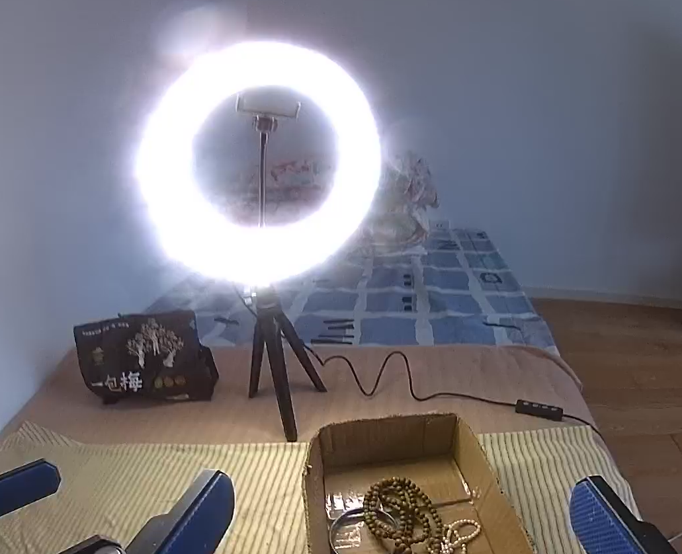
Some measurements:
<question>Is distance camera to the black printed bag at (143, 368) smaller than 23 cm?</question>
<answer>No</answer>
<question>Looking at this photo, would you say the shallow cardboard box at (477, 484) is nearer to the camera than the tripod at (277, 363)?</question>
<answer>Yes</answer>
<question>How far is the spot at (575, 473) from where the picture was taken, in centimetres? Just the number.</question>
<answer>37.7</answer>
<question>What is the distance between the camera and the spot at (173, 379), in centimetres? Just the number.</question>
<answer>57.0</answer>
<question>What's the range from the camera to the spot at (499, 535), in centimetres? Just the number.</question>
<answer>29.6</answer>
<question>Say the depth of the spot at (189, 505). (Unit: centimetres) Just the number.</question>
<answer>8.6</answer>
